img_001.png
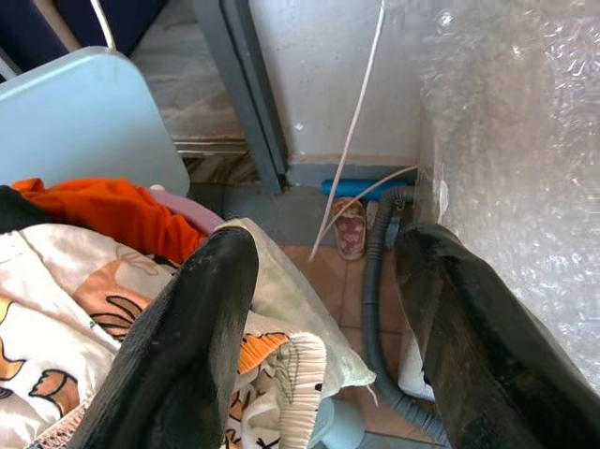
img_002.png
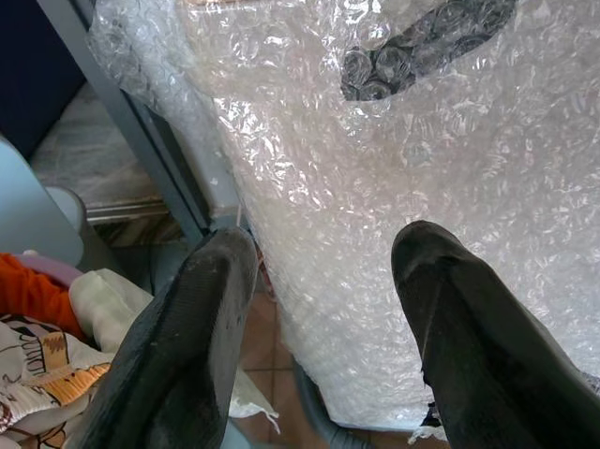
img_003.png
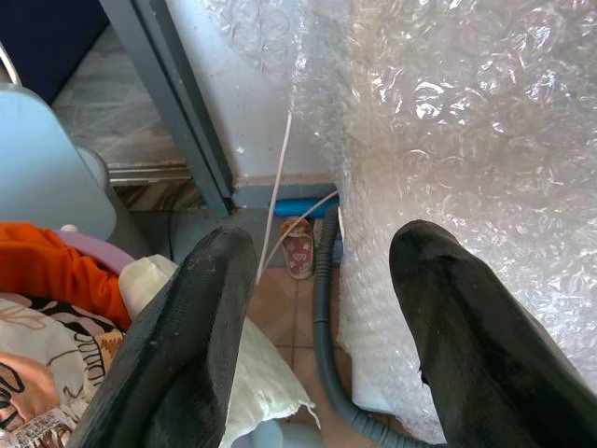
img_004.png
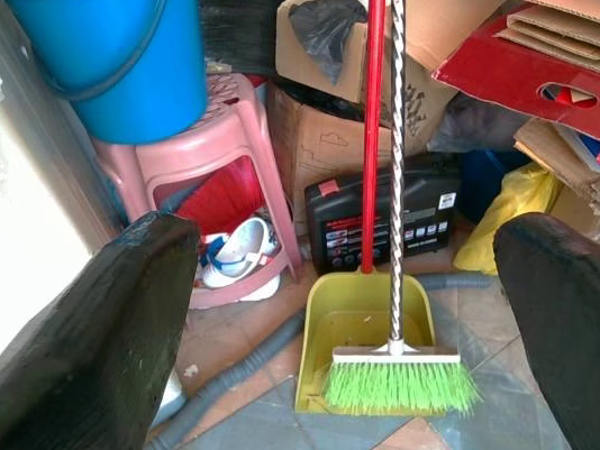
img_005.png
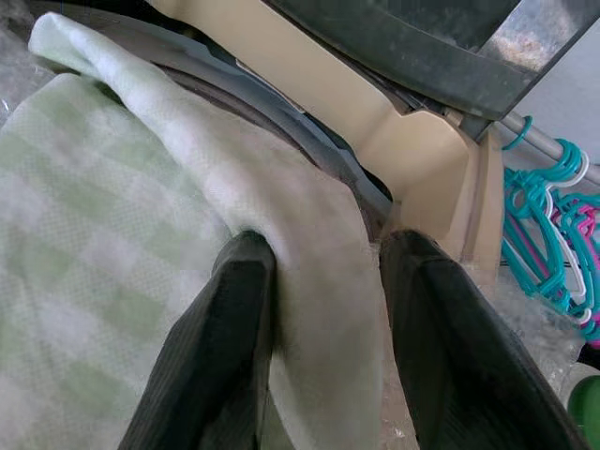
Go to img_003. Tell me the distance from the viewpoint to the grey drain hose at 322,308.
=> About 83.8 centimeters.
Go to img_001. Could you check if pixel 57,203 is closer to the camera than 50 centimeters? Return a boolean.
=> True
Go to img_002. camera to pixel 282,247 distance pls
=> About 20.2 centimeters.
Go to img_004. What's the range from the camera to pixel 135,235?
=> About 8.1 centimeters.
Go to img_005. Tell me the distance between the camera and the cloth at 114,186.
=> About 11.0 centimeters.
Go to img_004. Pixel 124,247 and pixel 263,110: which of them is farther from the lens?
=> Pixel 263,110.
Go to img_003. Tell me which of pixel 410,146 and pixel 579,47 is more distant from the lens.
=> Pixel 410,146.
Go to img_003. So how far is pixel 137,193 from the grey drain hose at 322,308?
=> About 57.9 centimeters.
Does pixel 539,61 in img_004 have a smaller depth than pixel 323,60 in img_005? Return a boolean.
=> False
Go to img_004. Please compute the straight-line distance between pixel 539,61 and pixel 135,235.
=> About 52.5 centimeters.
